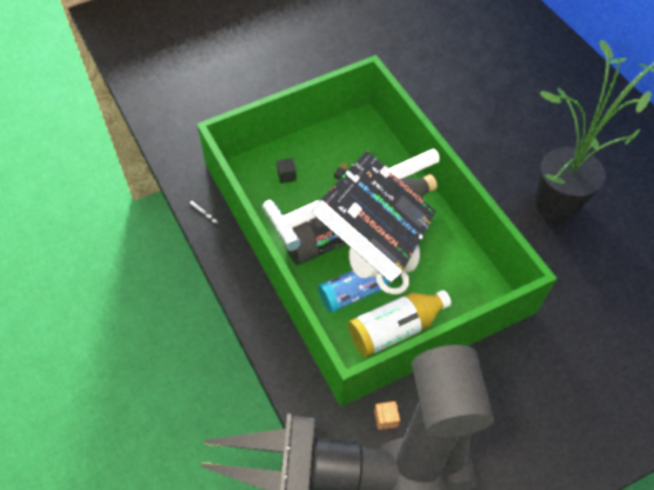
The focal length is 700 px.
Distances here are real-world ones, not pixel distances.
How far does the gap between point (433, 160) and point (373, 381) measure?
433mm

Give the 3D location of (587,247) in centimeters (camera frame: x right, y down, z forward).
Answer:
(49.0, 0.7, 137.3)

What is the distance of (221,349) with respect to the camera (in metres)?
2.100

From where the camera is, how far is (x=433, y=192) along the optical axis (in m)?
1.436

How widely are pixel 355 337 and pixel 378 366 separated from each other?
117 mm

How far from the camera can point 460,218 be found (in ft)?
4.577

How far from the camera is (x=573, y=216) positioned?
1.403m

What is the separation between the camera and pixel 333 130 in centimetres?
152.4

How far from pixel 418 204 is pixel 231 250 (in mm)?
367

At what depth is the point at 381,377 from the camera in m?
1.166

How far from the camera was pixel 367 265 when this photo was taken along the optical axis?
3.949 feet

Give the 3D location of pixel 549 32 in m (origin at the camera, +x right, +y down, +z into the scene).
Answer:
(0.512, -0.489, 1.699)

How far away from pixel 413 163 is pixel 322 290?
0.290 m

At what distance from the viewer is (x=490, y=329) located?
1241mm

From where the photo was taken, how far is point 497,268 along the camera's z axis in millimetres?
1337

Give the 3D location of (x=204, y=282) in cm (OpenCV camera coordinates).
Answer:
(-39.1, 11.9, 222.9)
